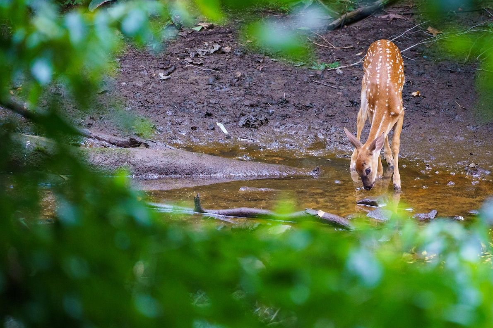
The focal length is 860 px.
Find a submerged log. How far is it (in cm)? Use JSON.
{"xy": [151, 162], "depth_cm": 361.8}
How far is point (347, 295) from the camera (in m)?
1.567
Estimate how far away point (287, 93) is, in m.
4.492
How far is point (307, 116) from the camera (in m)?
4.310
